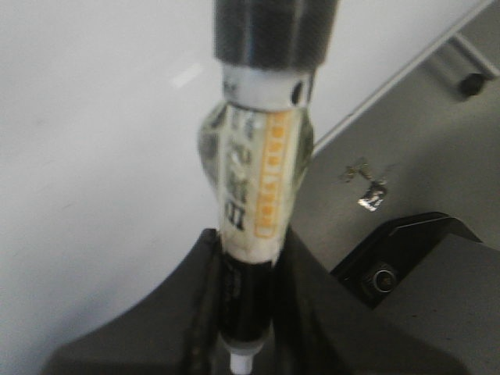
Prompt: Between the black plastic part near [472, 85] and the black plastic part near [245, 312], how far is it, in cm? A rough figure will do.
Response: 133 cm

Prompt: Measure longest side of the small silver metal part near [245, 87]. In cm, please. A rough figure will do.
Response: 2 cm

